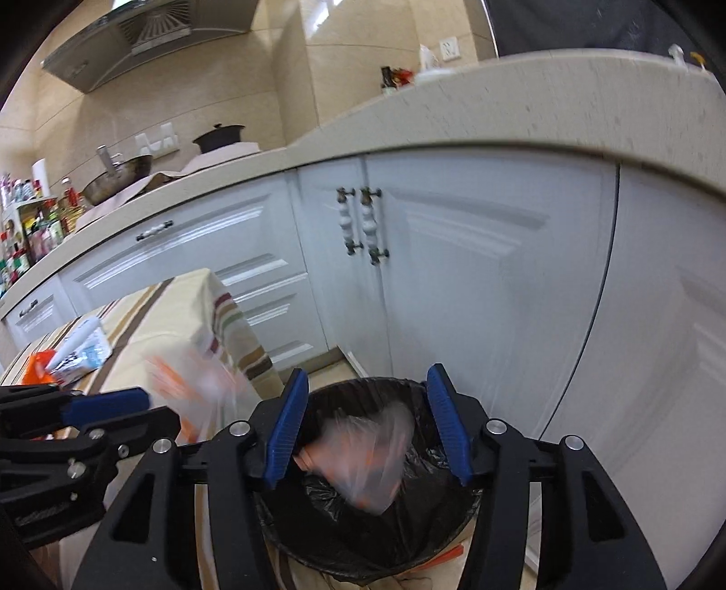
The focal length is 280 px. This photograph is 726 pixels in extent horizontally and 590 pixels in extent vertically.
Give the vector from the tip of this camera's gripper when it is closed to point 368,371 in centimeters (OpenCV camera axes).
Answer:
(0.3, 14.9, 63.3)

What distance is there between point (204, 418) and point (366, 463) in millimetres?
227

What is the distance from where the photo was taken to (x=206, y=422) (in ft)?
0.691

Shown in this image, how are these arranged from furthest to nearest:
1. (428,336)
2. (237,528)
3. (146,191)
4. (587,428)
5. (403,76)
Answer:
(403,76)
(146,191)
(428,336)
(587,428)
(237,528)

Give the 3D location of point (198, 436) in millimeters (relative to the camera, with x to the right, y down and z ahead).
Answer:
(-146, 114, 189)

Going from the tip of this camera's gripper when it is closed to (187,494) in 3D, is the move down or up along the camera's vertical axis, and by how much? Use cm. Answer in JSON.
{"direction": "down", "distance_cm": 2.0}

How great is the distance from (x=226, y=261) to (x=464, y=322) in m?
0.650

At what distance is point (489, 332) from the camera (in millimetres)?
274

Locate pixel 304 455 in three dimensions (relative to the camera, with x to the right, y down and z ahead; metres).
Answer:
(-0.090, 0.217, 0.354)

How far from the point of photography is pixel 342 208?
425 mm

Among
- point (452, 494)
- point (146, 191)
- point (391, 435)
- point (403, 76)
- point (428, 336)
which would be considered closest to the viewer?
point (452, 494)

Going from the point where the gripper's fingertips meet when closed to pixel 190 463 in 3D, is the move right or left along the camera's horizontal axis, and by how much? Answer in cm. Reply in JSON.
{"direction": "left", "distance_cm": 5.4}

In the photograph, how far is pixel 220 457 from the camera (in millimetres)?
60

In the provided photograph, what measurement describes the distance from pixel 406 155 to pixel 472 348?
0.776 ft

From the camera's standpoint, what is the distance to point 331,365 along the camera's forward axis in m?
1.031

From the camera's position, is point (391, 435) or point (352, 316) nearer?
point (391, 435)

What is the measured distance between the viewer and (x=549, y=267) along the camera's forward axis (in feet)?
0.605

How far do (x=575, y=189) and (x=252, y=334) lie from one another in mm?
525

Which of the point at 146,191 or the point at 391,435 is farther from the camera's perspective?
the point at 146,191

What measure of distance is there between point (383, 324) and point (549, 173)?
41.4 cm

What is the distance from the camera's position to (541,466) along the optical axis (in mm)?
60

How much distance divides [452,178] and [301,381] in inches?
9.00

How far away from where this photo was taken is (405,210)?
33.5 centimetres

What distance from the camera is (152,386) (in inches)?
6.64

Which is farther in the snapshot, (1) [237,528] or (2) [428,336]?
(2) [428,336]

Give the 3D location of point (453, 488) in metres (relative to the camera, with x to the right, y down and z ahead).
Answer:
(0.105, 0.221, 0.273)

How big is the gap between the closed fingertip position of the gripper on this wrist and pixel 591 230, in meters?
0.175
